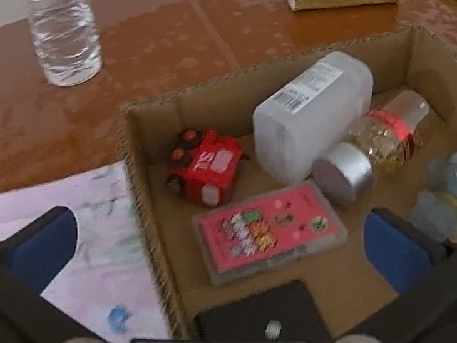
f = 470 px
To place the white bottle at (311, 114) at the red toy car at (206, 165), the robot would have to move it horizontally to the left in the image.
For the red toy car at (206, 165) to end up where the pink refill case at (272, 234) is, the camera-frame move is 41 millimeters right, 40 millimeters down and 27 millimeters back.
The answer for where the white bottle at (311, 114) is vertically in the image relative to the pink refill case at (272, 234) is up.
